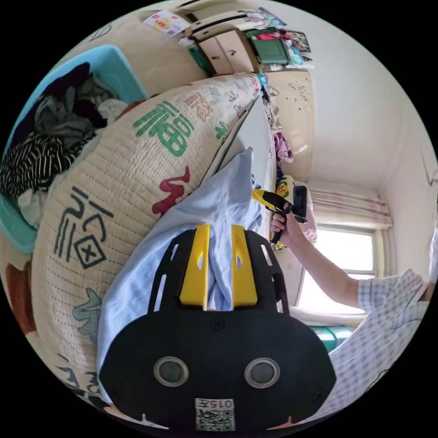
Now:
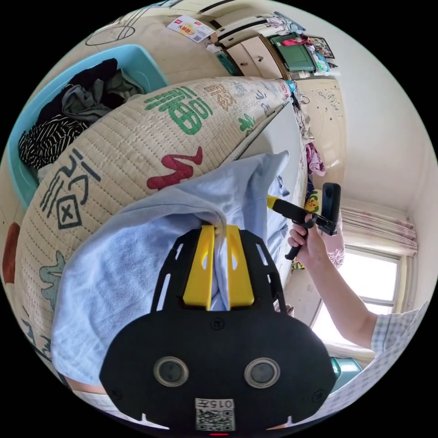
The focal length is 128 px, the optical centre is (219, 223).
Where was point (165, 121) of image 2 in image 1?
[156, 147]
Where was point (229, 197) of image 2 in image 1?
[216, 207]
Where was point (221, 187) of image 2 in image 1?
[209, 200]
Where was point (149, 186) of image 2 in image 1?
[154, 211]
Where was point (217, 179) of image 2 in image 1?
[204, 193]
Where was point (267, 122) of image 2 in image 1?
[239, 125]
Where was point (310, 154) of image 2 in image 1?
[278, 143]
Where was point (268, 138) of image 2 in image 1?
[240, 140]
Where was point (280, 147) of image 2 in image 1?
[250, 143]
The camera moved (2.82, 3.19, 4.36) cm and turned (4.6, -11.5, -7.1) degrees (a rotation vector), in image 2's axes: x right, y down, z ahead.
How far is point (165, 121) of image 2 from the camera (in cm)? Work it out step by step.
Match in image 1: (156, 147)
Lens distortion: too large to triangulate
Depth ≈ 12.8 cm
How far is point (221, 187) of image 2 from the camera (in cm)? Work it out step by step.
Match in image 1: (209, 200)
Lens distortion: small
Corrected for the turn = (209, 200) rotated by (-4.6, 11.5, 7.1) degrees = (237, 211)
Shift in y = 211 - 187 = 24 px
Pixels from centre = 211 - 223 = -12 px
Depth = (focal length * move down - pixels from centre * move ahead) / shift = (128 * 3.19 - (-12) * 4.36) / 24 = (408.32 - (-52.32)) / 24 = 460.64 / 24 = 19.2 cm
